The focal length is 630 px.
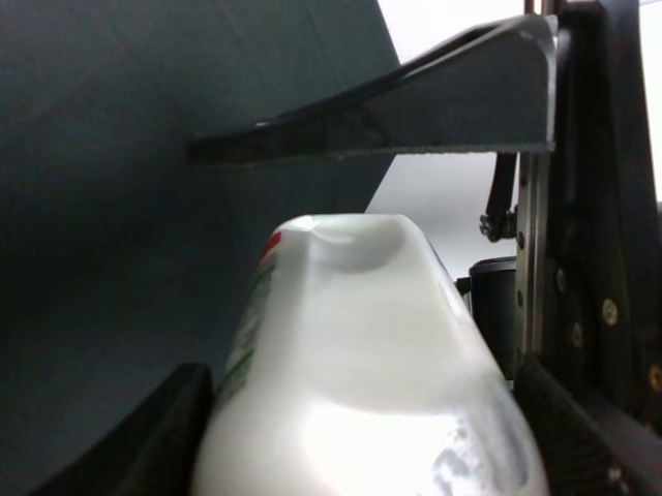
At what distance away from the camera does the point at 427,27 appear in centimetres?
69.4

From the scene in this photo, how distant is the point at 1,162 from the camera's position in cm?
24.6

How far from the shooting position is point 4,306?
0.809ft

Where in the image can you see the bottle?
(351, 383)
